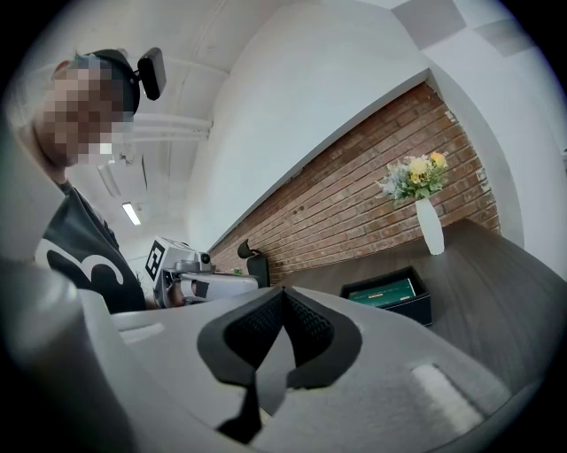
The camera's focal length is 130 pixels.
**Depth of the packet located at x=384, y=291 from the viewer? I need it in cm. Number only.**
24.8

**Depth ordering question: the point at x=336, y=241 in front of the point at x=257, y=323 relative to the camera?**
no

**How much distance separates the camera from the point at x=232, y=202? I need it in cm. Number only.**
122.1

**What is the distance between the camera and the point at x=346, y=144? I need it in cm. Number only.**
61.2

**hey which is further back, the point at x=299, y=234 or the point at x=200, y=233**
point at x=200, y=233

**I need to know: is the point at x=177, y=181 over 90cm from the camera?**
yes

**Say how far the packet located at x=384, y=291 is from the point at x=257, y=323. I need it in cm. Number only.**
31.8

